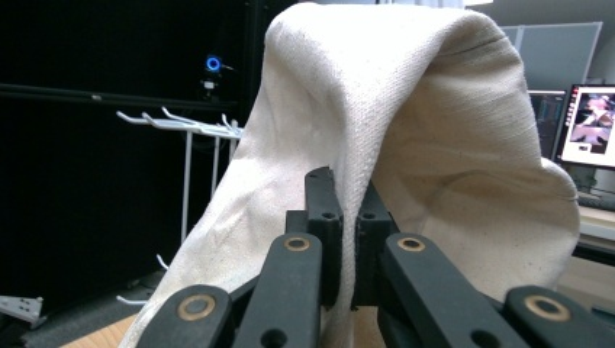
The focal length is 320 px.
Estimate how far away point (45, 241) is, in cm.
123.7
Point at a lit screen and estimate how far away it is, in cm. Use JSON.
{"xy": [591, 122], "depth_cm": 132.5}
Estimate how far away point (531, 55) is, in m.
1.845
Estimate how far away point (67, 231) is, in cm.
128.6
